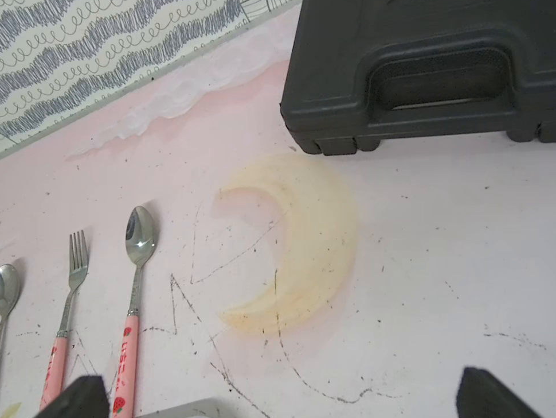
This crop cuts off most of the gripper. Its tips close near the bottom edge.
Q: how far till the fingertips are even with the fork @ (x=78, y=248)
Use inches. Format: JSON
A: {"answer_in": 10.8}
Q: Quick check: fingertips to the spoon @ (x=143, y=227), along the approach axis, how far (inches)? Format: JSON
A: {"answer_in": 9.9}
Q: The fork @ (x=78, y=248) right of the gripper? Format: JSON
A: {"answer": false}
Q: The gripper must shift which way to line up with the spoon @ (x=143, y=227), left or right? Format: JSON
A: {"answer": "left"}
